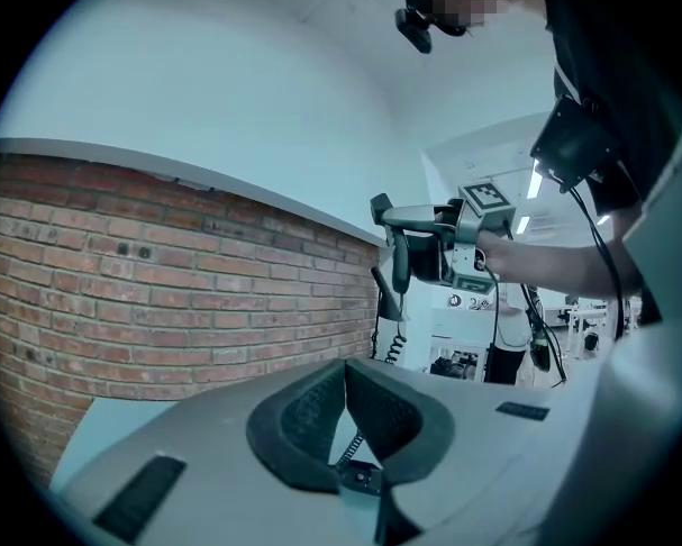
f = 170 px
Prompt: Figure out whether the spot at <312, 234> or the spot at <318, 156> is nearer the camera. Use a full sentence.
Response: Of the spot at <318, 156> and the spot at <312, 234>, the shallower in depth is the spot at <318, 156>.

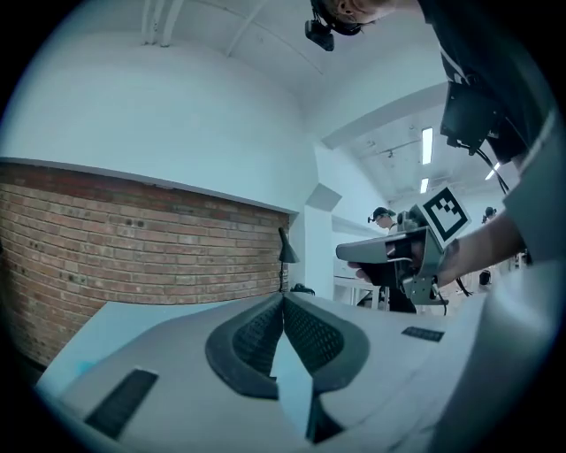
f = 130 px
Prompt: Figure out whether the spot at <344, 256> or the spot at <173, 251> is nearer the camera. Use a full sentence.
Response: Of the spot at <173, 251> and the spot at <344, 256>, the shallower in depth is the spot at <344, 256>.

